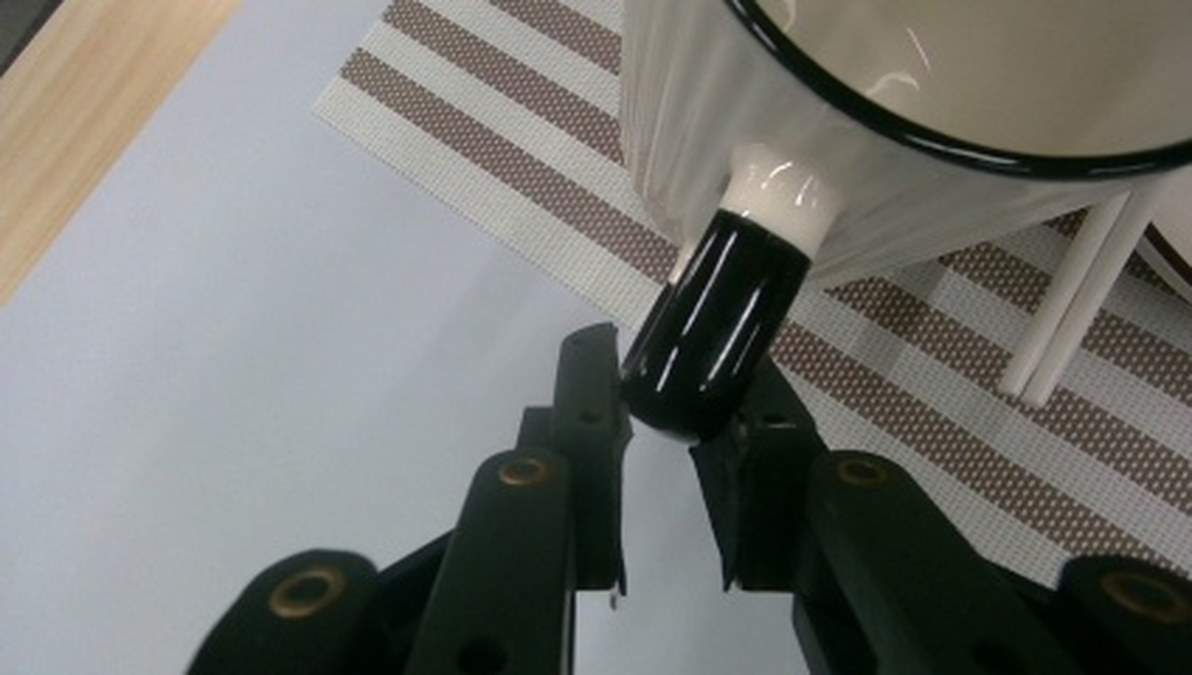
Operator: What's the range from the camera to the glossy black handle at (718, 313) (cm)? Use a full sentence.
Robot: In camera coordinates, the glossy black handle at (718, 313) has a depth of 6.6 centimetres.
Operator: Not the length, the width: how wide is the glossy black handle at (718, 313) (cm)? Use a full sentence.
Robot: The glossy black handle at (718, 313) has a width of 1.3 centimetres.
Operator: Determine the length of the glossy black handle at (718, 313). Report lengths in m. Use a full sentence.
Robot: The maximum extent of the glossy black handle at (718, 313) is roughly 0.024 metres.
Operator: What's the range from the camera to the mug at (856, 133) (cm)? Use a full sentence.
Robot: Measured from the camera, the mug at (856, 133) is 5.4 centimetres away.
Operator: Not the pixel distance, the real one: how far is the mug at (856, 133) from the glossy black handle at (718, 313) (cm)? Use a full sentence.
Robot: The distance from the mug at (856, 133) to the glossy black handle at (718, 313) is 2.2 centimetres.
